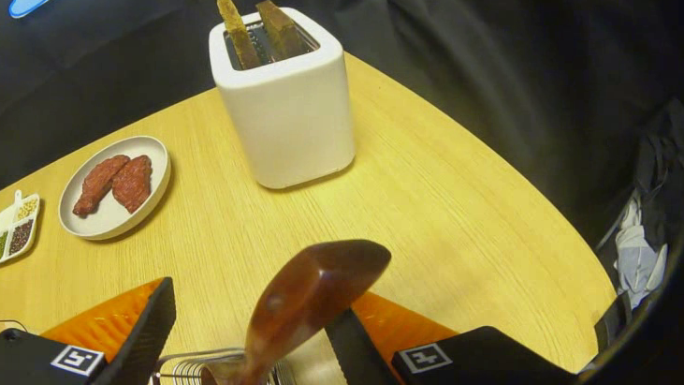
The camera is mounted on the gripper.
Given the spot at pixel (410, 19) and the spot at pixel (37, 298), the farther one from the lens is the spot at pixel (410, 19).
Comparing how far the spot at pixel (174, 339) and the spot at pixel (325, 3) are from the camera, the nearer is the spot at pixel (174, 339).
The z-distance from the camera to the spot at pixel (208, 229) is 0.310 meters.
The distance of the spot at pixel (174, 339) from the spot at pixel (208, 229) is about 0.145 meters.
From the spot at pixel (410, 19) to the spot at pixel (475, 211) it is 0.614 meters.
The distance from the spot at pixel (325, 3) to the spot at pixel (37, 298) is 0.902 meters.
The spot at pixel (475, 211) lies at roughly 0.299 meters from the camera.
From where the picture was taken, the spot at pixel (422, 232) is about 0.291 meters away.
